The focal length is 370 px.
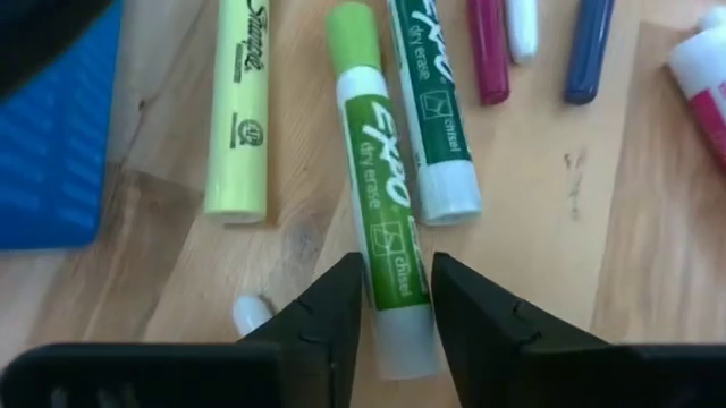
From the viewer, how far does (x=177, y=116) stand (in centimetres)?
13.0

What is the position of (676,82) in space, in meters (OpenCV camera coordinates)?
(0.115, -0.046, 0.134)

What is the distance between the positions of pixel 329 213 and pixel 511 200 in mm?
61

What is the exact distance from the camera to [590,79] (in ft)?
0.406

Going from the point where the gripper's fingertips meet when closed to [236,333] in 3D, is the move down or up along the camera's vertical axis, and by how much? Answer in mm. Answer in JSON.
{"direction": "down", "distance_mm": 20}

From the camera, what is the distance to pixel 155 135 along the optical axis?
0.129m

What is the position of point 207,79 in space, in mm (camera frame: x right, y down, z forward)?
(-58, -47, 134)

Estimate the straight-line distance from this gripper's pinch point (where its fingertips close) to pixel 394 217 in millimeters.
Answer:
18

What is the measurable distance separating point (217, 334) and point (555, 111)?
0.137 m

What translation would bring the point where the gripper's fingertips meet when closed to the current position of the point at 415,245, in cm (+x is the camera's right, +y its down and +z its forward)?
(0.4, -0.8, -0.6)

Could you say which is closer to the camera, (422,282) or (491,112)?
(422,282)

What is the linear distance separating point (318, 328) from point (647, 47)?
0.524ft

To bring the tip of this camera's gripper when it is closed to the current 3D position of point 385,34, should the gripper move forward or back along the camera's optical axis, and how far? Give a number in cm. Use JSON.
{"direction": "forward", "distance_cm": 2.9}

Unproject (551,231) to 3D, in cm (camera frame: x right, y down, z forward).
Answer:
(6.1, 0.8, 12.1)

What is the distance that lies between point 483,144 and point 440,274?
0.182 feet

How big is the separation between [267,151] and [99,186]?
0.056m

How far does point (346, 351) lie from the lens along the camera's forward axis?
2.94 inches

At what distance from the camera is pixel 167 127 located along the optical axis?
0.129 meters

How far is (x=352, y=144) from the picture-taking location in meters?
0.111

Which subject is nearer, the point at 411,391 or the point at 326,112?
the point at 411,391

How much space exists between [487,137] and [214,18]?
112mm

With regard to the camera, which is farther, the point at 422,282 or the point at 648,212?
the point at 648,212

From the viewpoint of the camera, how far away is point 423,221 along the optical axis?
12.1cm

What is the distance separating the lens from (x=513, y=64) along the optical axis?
13.5cm

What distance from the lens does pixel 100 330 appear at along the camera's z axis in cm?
11.3
